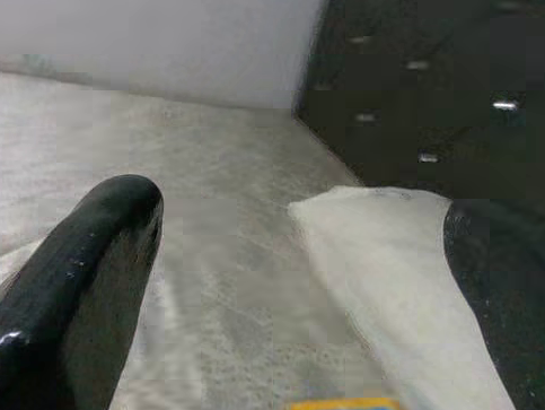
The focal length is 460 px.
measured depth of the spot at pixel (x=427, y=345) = 60.7 cm
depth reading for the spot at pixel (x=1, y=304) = 6.2 cm
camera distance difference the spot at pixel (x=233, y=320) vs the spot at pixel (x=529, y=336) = 62.0 cm
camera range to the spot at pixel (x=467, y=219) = 9.2 cm
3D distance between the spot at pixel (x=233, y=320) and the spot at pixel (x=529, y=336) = 64.6 cm
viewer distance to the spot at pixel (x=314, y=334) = 71.4 cm
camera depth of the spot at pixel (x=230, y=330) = 67.6 cm
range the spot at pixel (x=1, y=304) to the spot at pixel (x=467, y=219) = 8.2 cm
